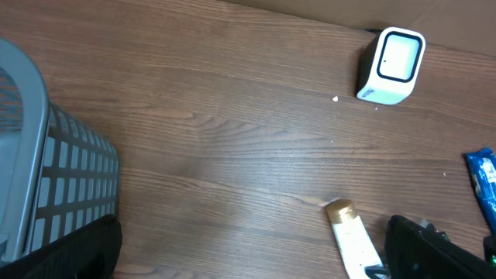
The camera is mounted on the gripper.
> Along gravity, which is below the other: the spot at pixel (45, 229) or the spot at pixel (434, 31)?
The spot at pixel (434, 31) is lower.
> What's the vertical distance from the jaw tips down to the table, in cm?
The tips are 38.1 centimeters up.
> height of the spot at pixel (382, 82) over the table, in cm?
Its height is 6.2 centimeters.
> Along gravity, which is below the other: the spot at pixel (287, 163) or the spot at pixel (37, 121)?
It's the spot at pixel (287, 163).
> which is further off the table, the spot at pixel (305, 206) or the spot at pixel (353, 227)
It's the spot at pixel (353, 227).
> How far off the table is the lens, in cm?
It's 48.0 centimeters up.
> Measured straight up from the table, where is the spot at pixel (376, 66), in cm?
It's 6.8 centimeters up.
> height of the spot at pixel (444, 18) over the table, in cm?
Its height is 7.4 centimeters.
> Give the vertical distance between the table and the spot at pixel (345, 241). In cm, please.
It's 4.1 centimeters up.
